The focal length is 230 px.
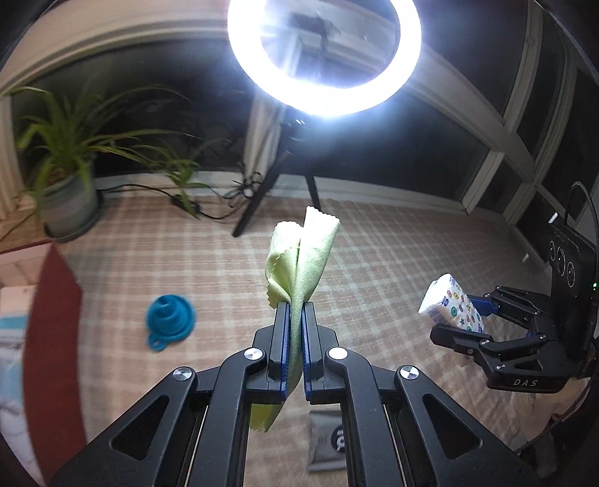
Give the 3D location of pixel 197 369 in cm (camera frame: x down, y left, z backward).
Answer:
(12.8, 10.4, -20.5)

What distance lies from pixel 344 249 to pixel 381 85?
0.28 metres

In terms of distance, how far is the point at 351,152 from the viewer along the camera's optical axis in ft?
1.69

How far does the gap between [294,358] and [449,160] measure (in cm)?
80.6

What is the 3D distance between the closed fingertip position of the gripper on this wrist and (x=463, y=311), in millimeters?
141

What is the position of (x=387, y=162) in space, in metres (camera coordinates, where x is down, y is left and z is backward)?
(-0.234, -0.251, -0.560)

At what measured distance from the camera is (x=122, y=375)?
167mm

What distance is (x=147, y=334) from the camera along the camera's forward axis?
0.21m

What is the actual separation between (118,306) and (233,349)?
0.528 feet

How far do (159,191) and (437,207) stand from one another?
2.763ft

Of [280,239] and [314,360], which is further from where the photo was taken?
[280,239]

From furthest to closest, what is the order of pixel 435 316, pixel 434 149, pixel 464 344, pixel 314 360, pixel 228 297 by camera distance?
pixel 434 149, pixel 228 297, pixel 435 316, pixel 464 344, pixel 314 360

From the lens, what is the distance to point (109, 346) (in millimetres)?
183

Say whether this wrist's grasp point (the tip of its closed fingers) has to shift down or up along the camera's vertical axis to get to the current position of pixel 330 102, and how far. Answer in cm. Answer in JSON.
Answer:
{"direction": "up", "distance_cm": 22.8}

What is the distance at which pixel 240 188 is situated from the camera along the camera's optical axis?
357 millimetres

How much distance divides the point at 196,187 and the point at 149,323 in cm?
30.9

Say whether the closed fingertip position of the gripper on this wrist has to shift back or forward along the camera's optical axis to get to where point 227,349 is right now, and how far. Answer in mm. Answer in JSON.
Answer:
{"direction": "forward", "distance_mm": 101}

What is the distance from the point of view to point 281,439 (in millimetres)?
171

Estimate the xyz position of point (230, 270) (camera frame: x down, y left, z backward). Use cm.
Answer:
(3.1, 9.0, -31.3)

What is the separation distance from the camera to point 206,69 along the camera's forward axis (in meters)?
0.29

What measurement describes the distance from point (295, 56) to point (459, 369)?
1.901 ft

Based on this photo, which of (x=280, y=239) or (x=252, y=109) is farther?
(x=252, y=109)

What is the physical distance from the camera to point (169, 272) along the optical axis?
0.28 metres

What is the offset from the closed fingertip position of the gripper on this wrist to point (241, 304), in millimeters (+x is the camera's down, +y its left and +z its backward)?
(35, 68, -150)

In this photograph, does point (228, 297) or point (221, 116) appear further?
point (221, 116)

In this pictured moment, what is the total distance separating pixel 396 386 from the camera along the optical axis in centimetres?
6.1

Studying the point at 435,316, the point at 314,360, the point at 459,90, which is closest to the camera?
the point at 314,360
